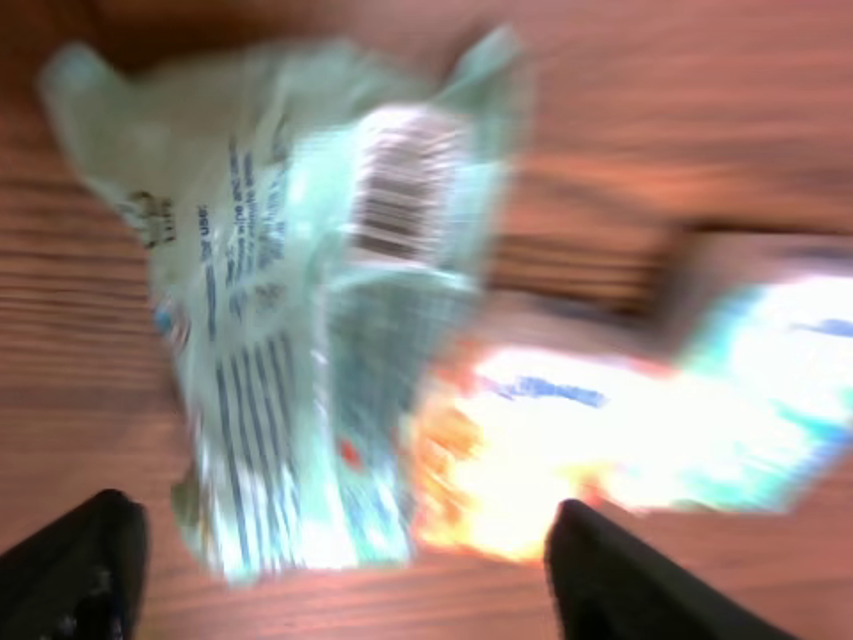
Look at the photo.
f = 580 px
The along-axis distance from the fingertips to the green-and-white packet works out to 2 centimetres.
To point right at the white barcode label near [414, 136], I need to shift 1 centimetre to the right and 6 centimetres up.
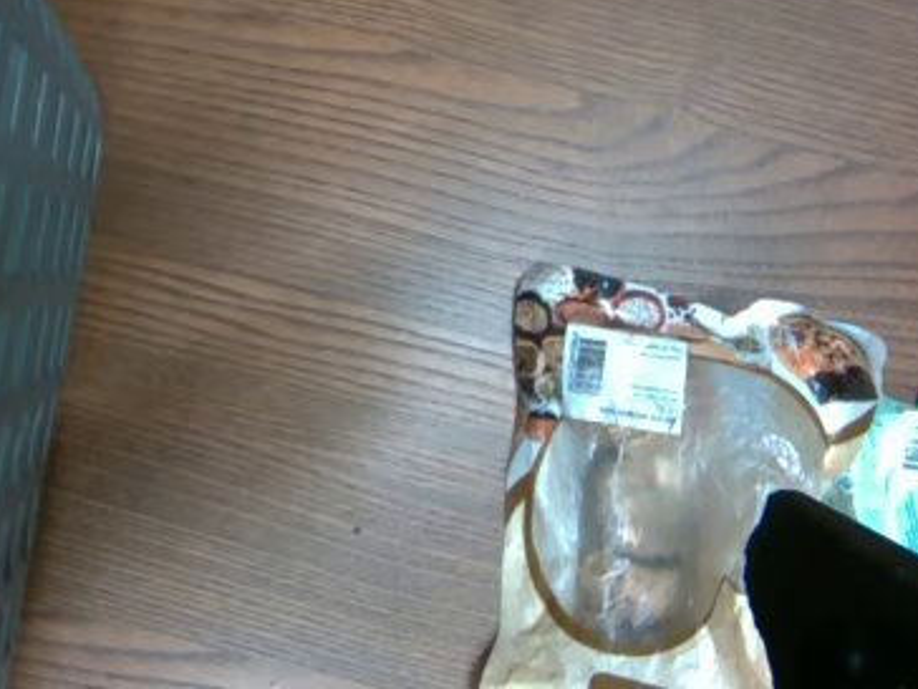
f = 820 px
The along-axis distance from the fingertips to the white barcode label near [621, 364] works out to 21 centimetres.
